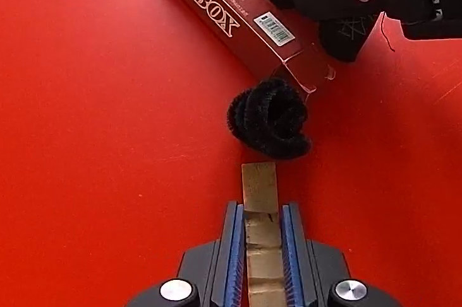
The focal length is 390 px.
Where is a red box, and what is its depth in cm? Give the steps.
Pixel: (260, 34)
Opposite edges: (224, 43), (268, 0)
Span in pixels = √((268 - 224)² + (43 - 0)²) = 62 px
Actual span ≈ 2.5 cm
Depth = focal length · actual span / span in pixels = 390 · 2.5 / 62 = 15.7 cm
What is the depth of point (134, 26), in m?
0.160
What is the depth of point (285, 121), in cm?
12.9
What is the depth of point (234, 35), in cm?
15.3
